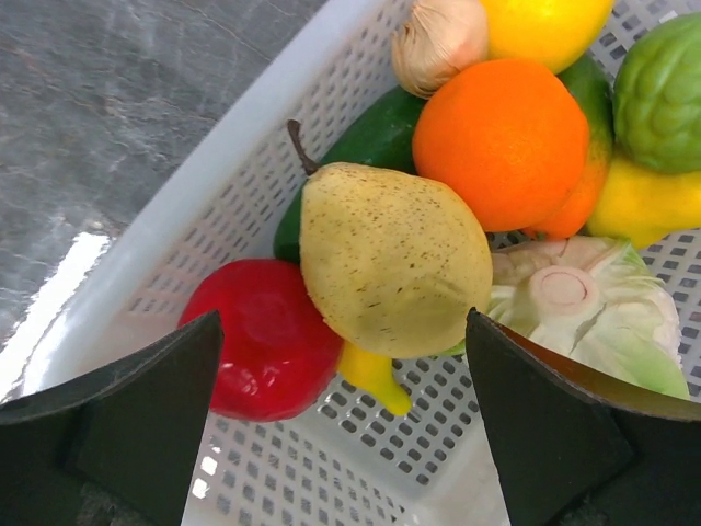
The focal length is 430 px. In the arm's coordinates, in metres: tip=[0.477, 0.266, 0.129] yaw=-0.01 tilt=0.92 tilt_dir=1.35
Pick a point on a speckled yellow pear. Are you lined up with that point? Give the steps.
Speckled yellow pear: at (389, 258)
Spot straight below the gripper: (335, 320)
Gap right in the picture ≈ 0.014 m
Gap up in the picture ≈ 0.022 m
Picture right, in the arm's axes = (cos(yaw), sin(yaw)) = (cos(-0.01), sin(-0.01)) = (1.000, -0.010)
Picture up, in the arm's axes = (-sin(yaw), cos(yaw)) = (0.010, 1.000)
Move = gap right × picture right + gap up × picture up = 0.014 × (1.000, -0.010) + 0.022 × (0.010, 1.000) = (0.014, 0.022) m
Target = tip + move = (0.477, 0.266) + (0.014, 0.022) = (0.491, 0.288) m
Length of the move = √(0.014² + 0.022²) = 0.026 m
Lined up (within 0.02 m)? 0.026 ≥ 0.02, so no
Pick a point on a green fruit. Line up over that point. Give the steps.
Green fruit: at (663, 88)
Spot straight below the gripper: (335, 320)
Gap right in the picture ≈ 0.156 m
Gap up in the picture ≈ 0.104 m
Picture right, in the arm's axes = (cos(yaw), sin(yaw)) = (cos(-0.01), sin(-0.01)) = (1.000, -0.010)
Picture up, in the arm's axes = (-sin(yaw), cos(yaw)) = (0.010, 1.000)
Move = gap right × picture right + gap up × picture up = 0.156 × (1.000, -0.010) + 0.104 × (0.010, 1.000) = (0.157, 0.102) m
Target = tip + move = (0.477, 0.266) + (0.157, 0.102) = (0.634, 0.368) m
Length of the move = √(0.157² + 0.102²) = 0.187 m
Lined up already (within 0.02 m)? 0.187 ≥ 0.02, so no
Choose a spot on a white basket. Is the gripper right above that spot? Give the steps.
White basket: at (220, 186)
Spot straight below the gripper: (335, 320)
Gap right in the picture ≈ -0.041 m
Gap up in the picture ≈ 0.048 m
Picture right, in the arm's axes = (cos(yaw), sin(yaw)) = (cos(-0.01), sin(-0.01)) = (1.000, -0.010)
Picture up, in the arm's axes = (-sin(yaw), cos(yaw)) = (0.010, 1.000)
Move = gap right × picture right + gap up × picture up = -0.041 × (1.000, -0.010) + 0.048 × (0.010, 1.000) = (-0.041, 0.048) m
Target = tip + move = (0.477, 0.266) + (-0.041, 0.048) = (0.436, 0.314) m
Length of the move = √((-0.041)² + 0.048²) = 0.063 m
Lined up (within 0.02 m)? 0.063 ≥ 0.02, so no
